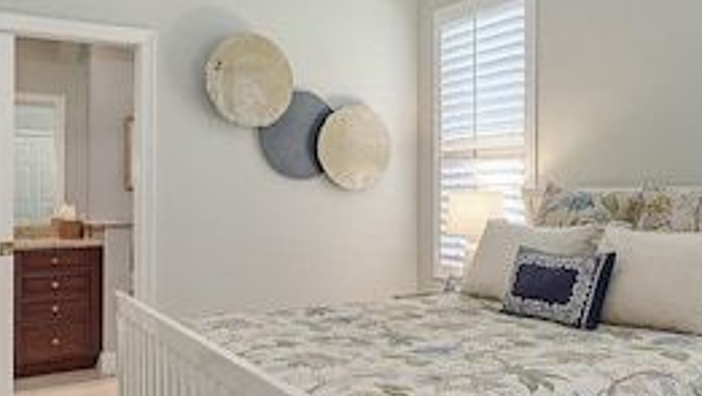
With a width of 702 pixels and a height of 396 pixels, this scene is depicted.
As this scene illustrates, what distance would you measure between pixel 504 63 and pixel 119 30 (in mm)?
2181

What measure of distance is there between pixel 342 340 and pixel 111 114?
423 cm

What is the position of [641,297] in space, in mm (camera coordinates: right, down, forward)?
(1011, 345, 2421)

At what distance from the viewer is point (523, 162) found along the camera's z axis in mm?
4036

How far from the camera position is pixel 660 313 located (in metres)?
2.36

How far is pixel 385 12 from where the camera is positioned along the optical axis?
478 centimetres

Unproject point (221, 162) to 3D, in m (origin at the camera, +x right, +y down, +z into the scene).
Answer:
(-0.75, -0.20, 4.20)

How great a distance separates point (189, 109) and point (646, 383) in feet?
9.85

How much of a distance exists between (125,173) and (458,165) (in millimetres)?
2860

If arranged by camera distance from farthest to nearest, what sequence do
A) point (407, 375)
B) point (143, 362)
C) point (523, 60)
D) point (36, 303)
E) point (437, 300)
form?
1. point (36, 303)
2. point (523, 60)
3. point (437, 300)
4. point (143, 362)
5. point (407, 375)

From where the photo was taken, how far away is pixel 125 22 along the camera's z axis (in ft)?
12.8

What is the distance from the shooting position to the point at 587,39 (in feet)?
11.9

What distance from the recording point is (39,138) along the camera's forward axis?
5848 mm

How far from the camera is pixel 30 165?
583 cm

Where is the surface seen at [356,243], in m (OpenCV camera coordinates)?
(0.05, 0.30, 4.67)

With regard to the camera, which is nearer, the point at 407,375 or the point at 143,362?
the point at 407,375

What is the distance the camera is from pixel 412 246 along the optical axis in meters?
4.89

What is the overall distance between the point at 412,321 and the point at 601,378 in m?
0.90

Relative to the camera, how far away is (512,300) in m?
2.74

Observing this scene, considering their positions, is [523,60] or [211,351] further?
[523,60]

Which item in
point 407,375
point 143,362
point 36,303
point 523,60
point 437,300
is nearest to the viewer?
point 407,375

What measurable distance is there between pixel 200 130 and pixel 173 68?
375 mm
